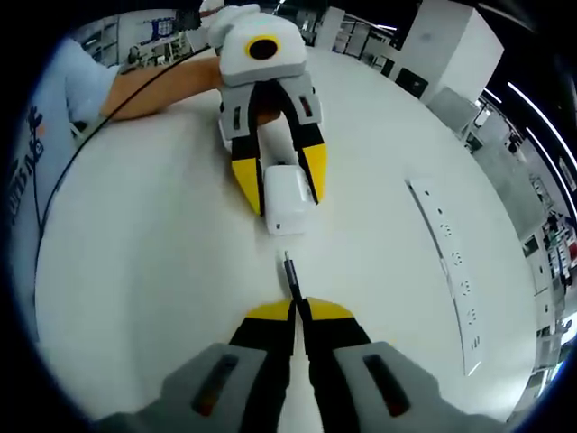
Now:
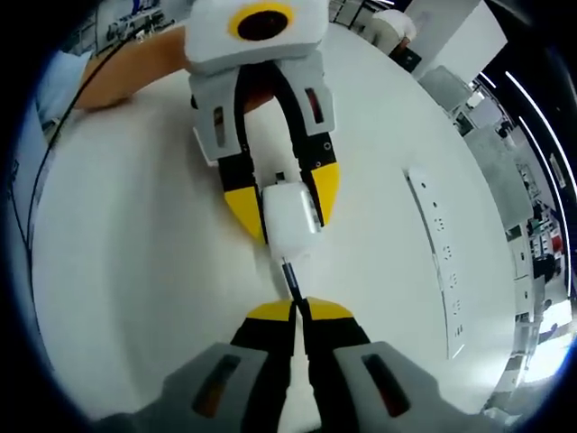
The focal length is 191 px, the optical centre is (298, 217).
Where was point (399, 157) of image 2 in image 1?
[401, 168]
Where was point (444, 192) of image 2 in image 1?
[450, 201]
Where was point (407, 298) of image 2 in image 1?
[414, 302]
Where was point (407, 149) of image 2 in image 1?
[409, 161]
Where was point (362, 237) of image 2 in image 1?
[361, 237]
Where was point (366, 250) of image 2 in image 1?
[365, 249]
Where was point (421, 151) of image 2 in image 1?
[424, 163]
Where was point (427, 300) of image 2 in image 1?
[437, 306]
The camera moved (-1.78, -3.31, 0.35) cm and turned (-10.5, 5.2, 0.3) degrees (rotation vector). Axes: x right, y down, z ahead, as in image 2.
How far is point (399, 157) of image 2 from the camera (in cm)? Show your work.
In image 1: (401, 168)
Lens distortion: too large to triangulate
Depth ~ 25.1 cm
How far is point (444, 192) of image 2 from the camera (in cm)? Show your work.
In image 1: (450, 201)
Lens distortion: too large to triangulate
Depth ~ 26.4 cm
